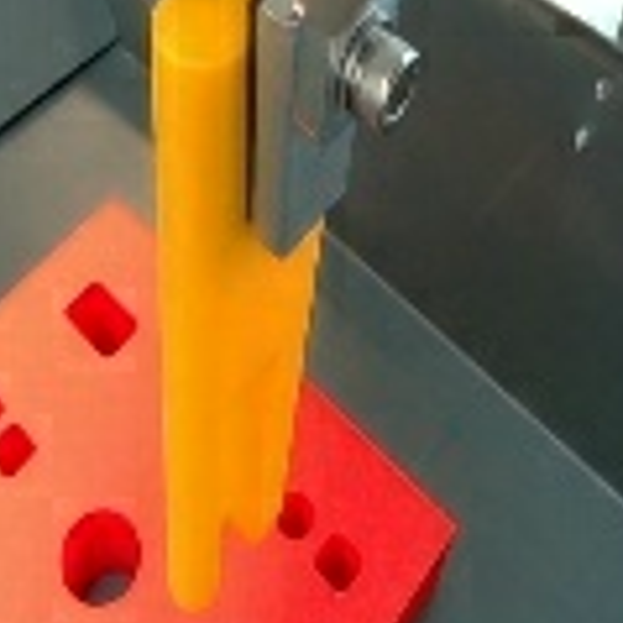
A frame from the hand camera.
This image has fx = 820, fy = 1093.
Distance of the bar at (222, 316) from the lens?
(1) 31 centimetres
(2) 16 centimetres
2

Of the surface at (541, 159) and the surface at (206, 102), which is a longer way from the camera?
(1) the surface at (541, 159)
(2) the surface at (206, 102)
1

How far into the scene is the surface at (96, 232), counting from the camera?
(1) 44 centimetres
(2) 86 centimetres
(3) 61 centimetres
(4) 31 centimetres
1

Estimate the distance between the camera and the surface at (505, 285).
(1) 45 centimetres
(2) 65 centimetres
1

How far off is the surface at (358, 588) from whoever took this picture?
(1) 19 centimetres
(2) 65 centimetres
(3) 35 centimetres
3

